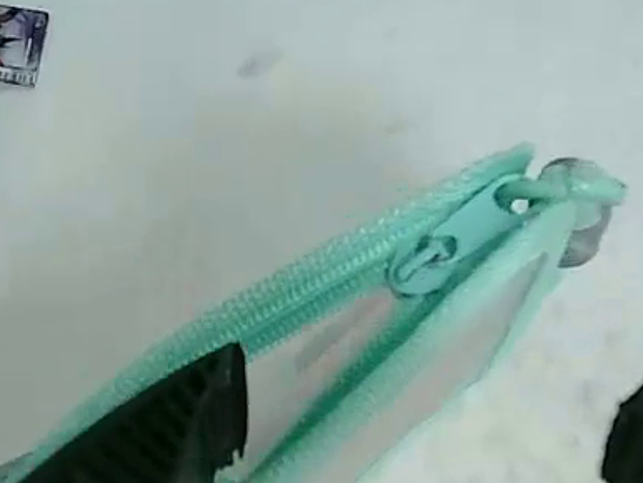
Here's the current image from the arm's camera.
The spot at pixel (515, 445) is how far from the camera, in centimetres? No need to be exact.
Approx. 31 centimetres.
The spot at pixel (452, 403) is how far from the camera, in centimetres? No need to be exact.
Approx. 32 centimetres.
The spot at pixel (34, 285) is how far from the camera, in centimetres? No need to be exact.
Approx. 38 centimetres.
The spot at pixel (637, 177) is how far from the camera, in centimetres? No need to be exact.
Approx. 33 centimetres.
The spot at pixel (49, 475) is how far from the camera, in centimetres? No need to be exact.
Approx. 10 centimetres.
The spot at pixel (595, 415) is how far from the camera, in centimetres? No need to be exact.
Approx. 31 centimetres.
